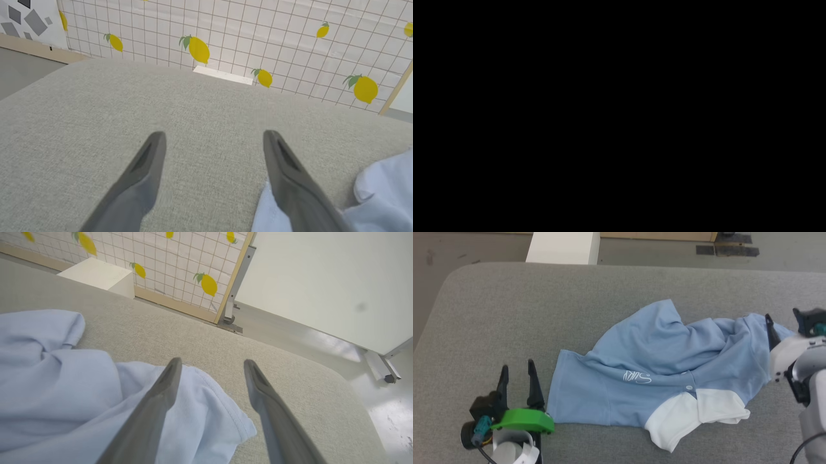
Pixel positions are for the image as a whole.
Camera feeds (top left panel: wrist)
Query: For the lemon-patterned panel at (260, 14) and point (412, 188), whose distance to the camera is larger?
(A) the lemon-patterned panel at (260, 14) (B) point (412, 188)
Result: (A) the lemon-patterned panel at (260, 14)
Query: How far from the camera would you say point (62, 54) is?
(A) 106.6 cm (B) 56.9 cm
Result: (A) 106.6 cm
Query: Find the real distance, not the image one, between the lemon-patterned panel at (260, 14) and point (398, 56).
(A) 44.4 cm (B) 70.1 cm
Result: (A) 44.4 cm
Query: Quick one: depth of point (60, 62)?
(A) 76.1 cm (B) 109.9 cm
Result: (B) 109.9 cm
Query: What's the distance between point (79, 66) and point (29, 121)?
(A) 16.4 cm (B) 75.5 cm (C) 27.3 cm (D) 45.4 cm
Result: (A) 16.4 cm
